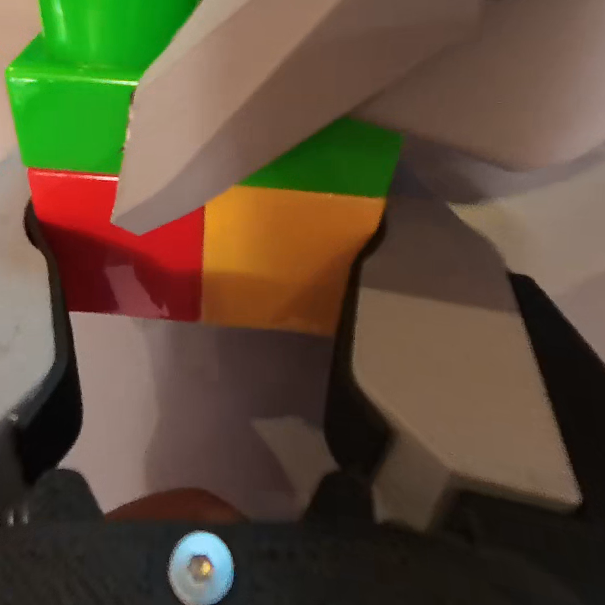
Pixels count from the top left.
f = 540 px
1. What's the camera's distance to the spot at [149, 303]? Tell me briefly.
Looks like 11.0 cm.
2. Looking at this photo, what's the depth of the spot at [406, 21]? Tell me briefly.
Around 5.0 cm.
3. How far off is the spot at [328, 169] from whoever took this picture? Tell me briefly.
It's 9.1 cm away.
4. Measure the spot at [449, 79] to the spot at [149, 303], straight line. Tell me briefly.
My estimate is 7.1 cm.
